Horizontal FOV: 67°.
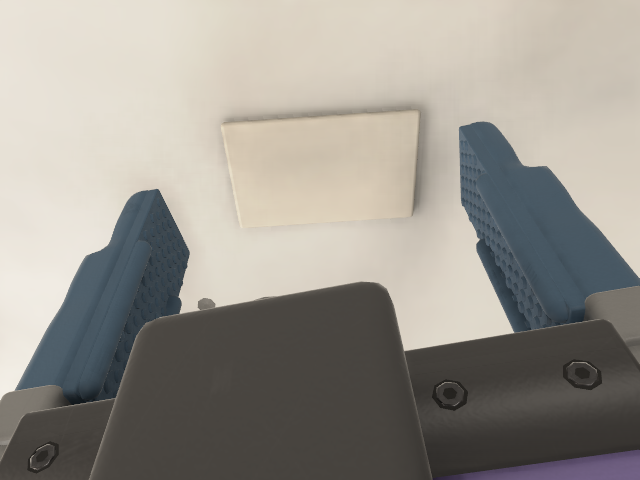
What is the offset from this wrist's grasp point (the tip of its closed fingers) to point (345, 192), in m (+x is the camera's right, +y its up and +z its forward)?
(0.012, 0.003, 0.027)

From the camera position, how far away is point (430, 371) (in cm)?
7.0

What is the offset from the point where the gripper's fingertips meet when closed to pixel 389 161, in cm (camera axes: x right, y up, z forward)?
(2.8, 1.4, 2.0)

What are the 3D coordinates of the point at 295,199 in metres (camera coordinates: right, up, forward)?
(-0.009, 0.016, 0.186)

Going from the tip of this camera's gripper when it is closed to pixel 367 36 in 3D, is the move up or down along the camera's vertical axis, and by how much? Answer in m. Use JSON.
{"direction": "up", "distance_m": 0.050}

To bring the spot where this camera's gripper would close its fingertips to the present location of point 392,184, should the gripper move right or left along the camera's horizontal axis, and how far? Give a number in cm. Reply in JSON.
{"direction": "right", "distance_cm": 3.0}

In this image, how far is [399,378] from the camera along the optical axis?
46 mm

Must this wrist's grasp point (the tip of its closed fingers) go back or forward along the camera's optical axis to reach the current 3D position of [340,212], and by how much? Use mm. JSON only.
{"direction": "forward", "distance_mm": 33}

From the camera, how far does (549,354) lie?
0.068 metres

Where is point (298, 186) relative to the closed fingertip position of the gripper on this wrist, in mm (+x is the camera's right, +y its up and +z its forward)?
(-6, 5, 25)

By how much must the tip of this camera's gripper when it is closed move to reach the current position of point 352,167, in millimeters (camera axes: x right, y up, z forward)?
(14, 12, 21)

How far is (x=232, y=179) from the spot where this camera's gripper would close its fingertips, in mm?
38

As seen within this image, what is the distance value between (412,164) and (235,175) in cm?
6.6

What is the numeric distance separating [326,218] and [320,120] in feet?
0.135

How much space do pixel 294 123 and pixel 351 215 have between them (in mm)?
45

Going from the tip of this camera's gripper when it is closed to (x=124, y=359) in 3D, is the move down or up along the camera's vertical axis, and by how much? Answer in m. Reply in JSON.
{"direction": "down", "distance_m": 0.043}

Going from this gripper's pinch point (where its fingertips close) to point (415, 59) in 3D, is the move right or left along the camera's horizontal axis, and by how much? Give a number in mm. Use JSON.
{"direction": "right", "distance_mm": 34}

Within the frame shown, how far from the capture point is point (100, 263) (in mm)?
125

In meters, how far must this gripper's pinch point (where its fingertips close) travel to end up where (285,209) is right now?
0.033

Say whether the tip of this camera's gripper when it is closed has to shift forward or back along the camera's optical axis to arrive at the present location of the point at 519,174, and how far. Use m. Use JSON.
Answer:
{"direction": "back", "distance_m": 0.040}
